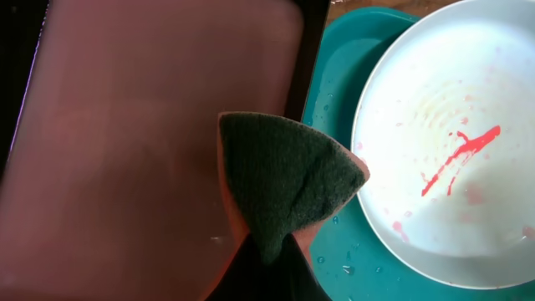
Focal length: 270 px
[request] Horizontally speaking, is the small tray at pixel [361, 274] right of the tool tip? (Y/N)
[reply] Y.
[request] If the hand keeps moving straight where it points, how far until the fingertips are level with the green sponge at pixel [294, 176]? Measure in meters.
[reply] Something like 0.007 meters.
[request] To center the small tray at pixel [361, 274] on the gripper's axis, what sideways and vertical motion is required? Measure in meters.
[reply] You'd move 0.067 meters to the right and 0.092 meters down.
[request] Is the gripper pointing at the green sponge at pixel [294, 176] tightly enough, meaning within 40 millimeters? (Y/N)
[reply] Y.
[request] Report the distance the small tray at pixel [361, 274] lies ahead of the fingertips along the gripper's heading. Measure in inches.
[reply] Roughly 2.5 inches ahead of the tips.
